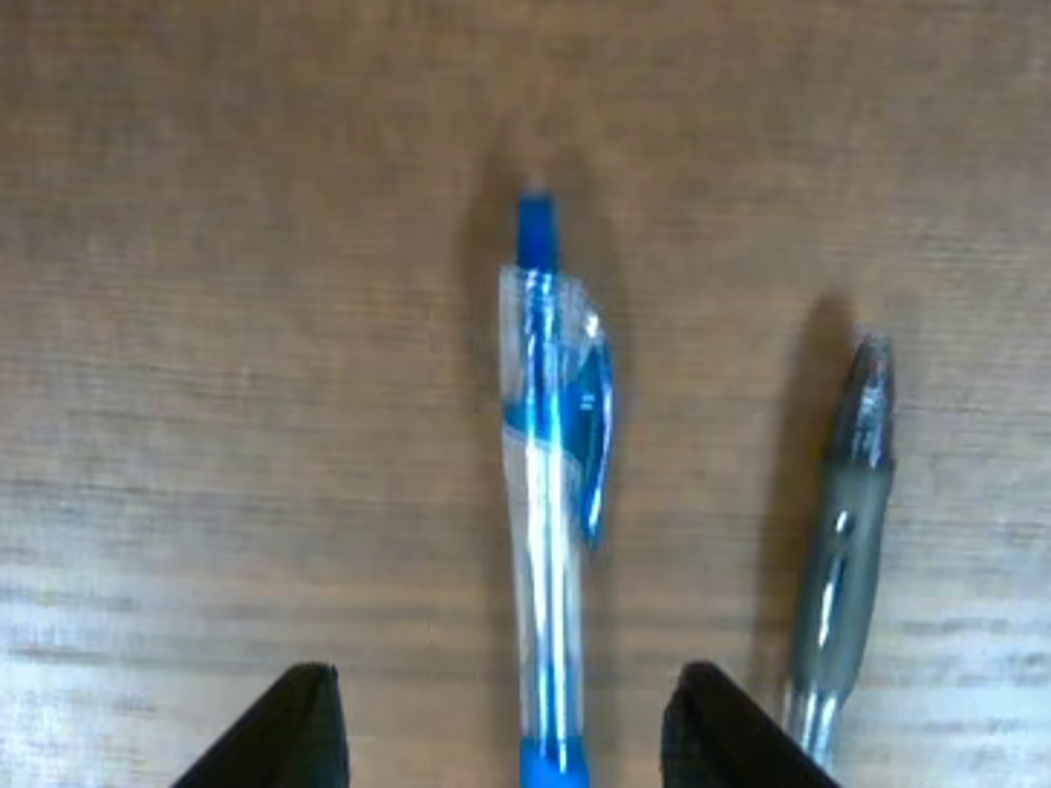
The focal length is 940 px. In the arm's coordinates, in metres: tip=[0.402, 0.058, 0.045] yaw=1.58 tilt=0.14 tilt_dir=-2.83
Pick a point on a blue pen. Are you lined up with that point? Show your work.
Blue pen: at (555, 347)
Where the gripper would land: (532, 499)
Offset right in the image ≈ 0.003 m
Offset up in the image ≈ 0.024 m
Image right, in the arm's axes = (cos(yaw), sin(yaw)) = (cos(1.58), sin(1.58)) = (-0.009, 1.000)
Image up, in the arm's axes = (-sin(yaw), cos(yaw)) = (-1.000, -0.009)
Move = offset right × image right + offset up × image up = 0.003 × (-0.009, 1.000) + 0.024 × (-1.000, -0.009) = (-0.024, 0.003) m
New position = tip + move = (0.402, 0.058) + (-0.024, 0.003) = (0.378, 0.061) m
Length of the move = √((-0.024)² + 0.003²) = 0.024 m
Lined up (within 0.02 m)? 0.024 ≥ 0.02, so no
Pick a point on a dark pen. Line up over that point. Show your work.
Dark pen: at (856, 463)
Where the gripper would land: (532, 499)
Offset right in the image ≈ 0.049 m
Offset up in the image ≈ 0.007 m
Image right, in the arm's axes = (cos(yaw), sin(yaw)) = (cos(1.58), sin(1.58)) = (-0.009, 1.000)
Image up, in the arm's axes = (-sin(yaw), cos(yaw)) = (-1.000, -0.009)
Move = offset right × image right + offset up × image up = 0.049 × (-0.009, 1.000) + 0.007 × (-1.000, -0.009) = (-0.007, 0.049) m
New position = tip + move = (0.402, 0.058) + (-0.007, 0.049) = (0.395, 0.107) m
Length of the move = √((-0.007)² + 0.049²) = 0.049 m
Lined up to begin with (within 0.02 m)? 0.049 ≥ 0.02, so no
